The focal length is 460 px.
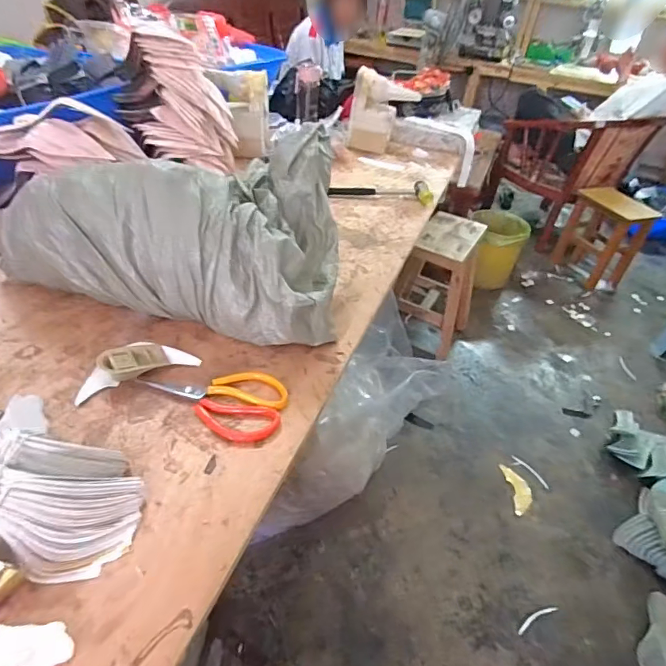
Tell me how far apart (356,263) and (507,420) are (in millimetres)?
961

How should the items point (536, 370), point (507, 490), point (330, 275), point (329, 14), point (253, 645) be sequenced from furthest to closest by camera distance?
1. point (329, 14)
2. point (536, 370)
3. point (507, 490)
4. point (253, 645)
5. point (330, 275)

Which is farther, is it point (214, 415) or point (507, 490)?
point (507, 490)

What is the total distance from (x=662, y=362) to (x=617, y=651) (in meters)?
1.238

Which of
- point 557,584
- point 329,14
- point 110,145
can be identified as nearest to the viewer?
point 110,145

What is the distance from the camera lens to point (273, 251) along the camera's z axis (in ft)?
1.952

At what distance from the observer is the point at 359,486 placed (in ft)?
3.515

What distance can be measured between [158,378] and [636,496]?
1.414m

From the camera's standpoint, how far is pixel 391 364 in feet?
3.936

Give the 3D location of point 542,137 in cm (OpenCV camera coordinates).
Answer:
(105.0, -98.1, 231.8)

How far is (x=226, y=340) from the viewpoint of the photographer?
677 millimetres

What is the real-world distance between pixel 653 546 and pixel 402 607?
691 mm

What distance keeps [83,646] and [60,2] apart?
68.19 inches

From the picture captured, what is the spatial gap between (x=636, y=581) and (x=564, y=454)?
39.6cm

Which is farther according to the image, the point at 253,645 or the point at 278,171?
the point at 253,645

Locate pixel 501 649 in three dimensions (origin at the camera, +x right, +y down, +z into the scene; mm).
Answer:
(377, 710, 1031)

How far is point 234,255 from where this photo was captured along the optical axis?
612mm

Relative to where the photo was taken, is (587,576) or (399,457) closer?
(587,576)

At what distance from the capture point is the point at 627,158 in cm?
220.9

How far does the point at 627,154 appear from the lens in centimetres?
220.2

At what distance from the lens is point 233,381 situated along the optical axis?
599 millimetres

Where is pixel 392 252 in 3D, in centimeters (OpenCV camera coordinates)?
(12.1, -16.3, 93.6)

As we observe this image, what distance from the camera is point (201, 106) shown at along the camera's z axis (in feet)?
3.298
